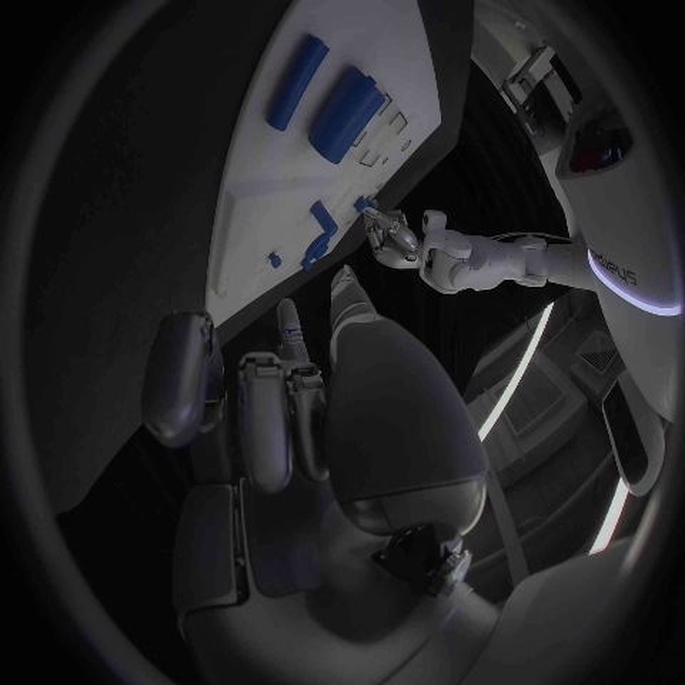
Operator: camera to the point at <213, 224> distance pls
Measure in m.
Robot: The depth is 0.134 m.
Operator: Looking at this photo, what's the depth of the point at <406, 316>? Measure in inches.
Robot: I'd say 45.1 in.
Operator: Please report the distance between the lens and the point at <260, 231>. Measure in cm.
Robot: I'd say 16.7 cm.
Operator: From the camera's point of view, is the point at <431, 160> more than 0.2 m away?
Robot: Yes
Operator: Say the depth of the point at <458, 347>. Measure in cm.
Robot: Roughly 117.4 cm.
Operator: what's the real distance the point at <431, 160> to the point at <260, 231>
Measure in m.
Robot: Just about 0.580 m.
